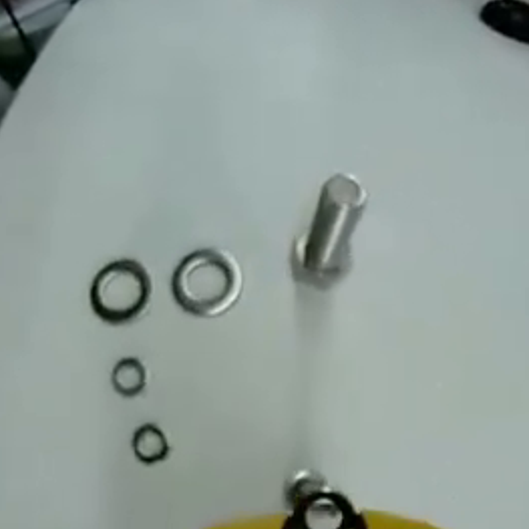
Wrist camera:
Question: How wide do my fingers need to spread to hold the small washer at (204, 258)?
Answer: 3.5 centimeters

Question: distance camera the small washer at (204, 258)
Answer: 21.5 centimeters

